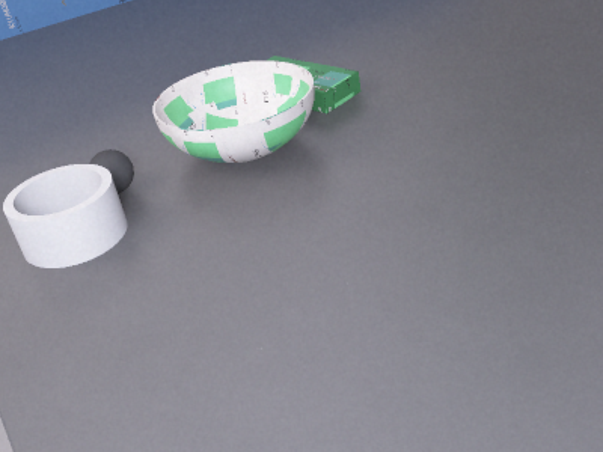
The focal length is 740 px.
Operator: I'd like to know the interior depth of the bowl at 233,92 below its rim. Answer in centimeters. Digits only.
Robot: 5.6
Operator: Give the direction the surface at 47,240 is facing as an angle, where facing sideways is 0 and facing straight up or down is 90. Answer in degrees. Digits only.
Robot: 0
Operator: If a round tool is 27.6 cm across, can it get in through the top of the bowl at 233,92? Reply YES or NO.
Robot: NO
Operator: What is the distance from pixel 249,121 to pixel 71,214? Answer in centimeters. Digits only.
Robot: 25.3
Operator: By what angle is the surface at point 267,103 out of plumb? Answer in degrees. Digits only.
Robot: 47
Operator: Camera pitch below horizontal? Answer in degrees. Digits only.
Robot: 33
